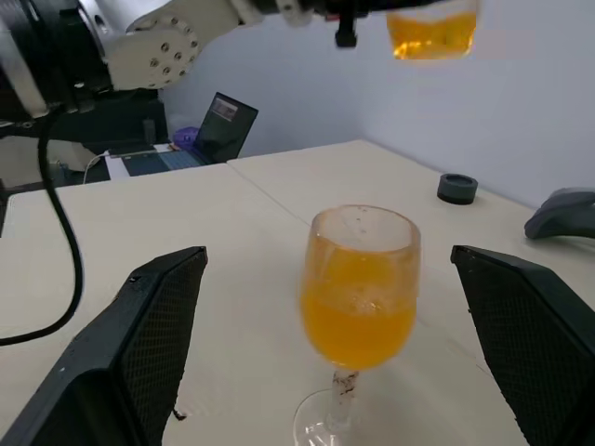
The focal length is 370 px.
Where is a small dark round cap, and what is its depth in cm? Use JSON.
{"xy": [457, 190], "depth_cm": 62.8}
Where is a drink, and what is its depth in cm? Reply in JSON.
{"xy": [358, 296], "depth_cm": 18.9}
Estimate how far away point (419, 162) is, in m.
0.824
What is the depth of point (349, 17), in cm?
22.8
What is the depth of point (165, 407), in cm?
7.2
